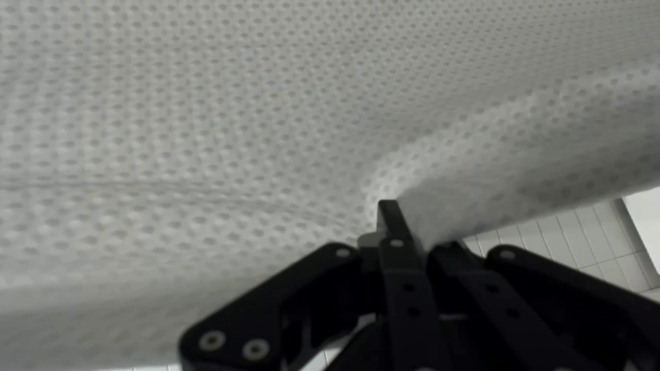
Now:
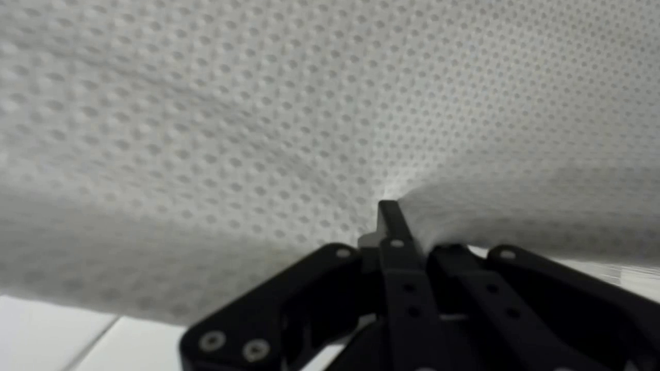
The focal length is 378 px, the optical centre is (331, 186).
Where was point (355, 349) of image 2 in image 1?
on the gripper
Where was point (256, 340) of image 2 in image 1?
on the gripper
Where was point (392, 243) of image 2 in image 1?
on the gripper
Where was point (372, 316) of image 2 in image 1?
on the gripper
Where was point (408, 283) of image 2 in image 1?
on the gripper
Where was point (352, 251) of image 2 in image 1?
on the gripper
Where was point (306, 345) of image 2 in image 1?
on the gripper
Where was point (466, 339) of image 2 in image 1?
on the gripper
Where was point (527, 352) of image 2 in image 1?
on the gripper
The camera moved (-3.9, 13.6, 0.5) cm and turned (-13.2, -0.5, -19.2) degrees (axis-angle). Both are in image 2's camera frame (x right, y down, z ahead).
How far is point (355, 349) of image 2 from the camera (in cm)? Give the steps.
Same point in image 1: it moves with the camera, so can't triangulate
Estimated depth ≈ 8.5 cm
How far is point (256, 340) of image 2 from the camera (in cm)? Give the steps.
Same point in image 1: it moves with the camera, so can't triangulate
Estimated depth ≈ 8.5 cm
